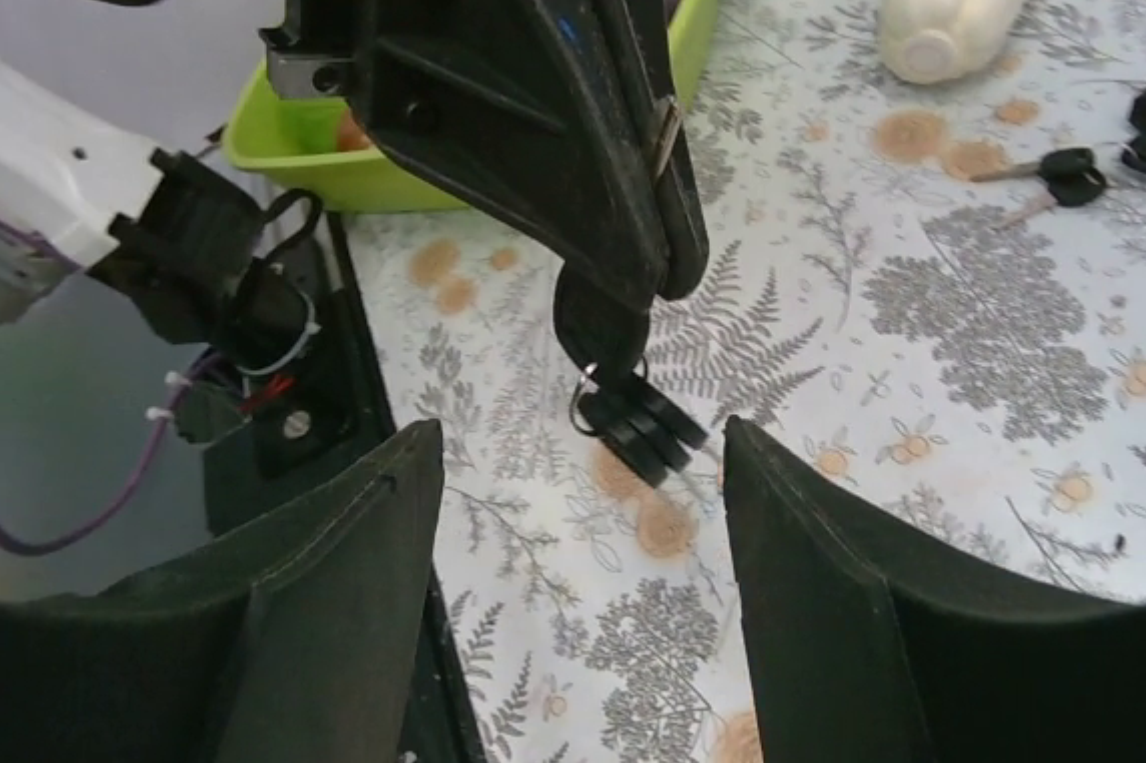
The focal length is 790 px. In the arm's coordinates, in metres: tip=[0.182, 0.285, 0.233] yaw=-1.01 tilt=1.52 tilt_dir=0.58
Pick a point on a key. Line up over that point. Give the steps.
Key: pixel (1076, 161)
Spot straight below the gripper: (791, 688)
Error right in the picture: about 0.172 m
Error up in the picture: about 0.218 m
Picture right, in the arm's axes = (cos(yaw), sin(yaw)) = (cos(-1.01), sin(-1.01)) = (0.532, -0.847)
Picture up, in the arm's axes = (-sin(yaw), cos(yaw)) = (0.847, 0.532)
Move = error right * picture right + error up * picture up = 0.172 * (0.532, -0.847) + 0.218 * (0.847, 0.532) = (0.276, -0.030) m
Target = tip + move = (0.182, 0.285) + (0.276, -0.030) = (0.458, 0.255) m
Length of the move = sqrt(0.276^2 + (-0.030)^2) = 0.278 m
Lined up to begin with (within 0.02 m)? 0.278 >= 0.02, so no
